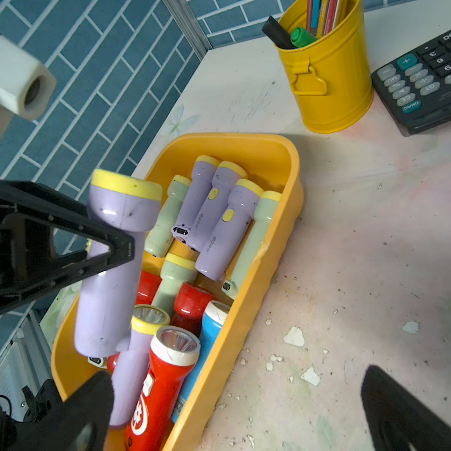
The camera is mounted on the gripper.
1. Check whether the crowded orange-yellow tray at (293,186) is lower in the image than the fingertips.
no
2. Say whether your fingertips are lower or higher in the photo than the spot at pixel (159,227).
lower
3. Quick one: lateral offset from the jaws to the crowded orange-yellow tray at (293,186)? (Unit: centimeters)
6.0 centimeters right
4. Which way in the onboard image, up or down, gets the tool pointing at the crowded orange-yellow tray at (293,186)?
up
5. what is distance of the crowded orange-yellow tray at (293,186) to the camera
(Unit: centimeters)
24.8 centimeters
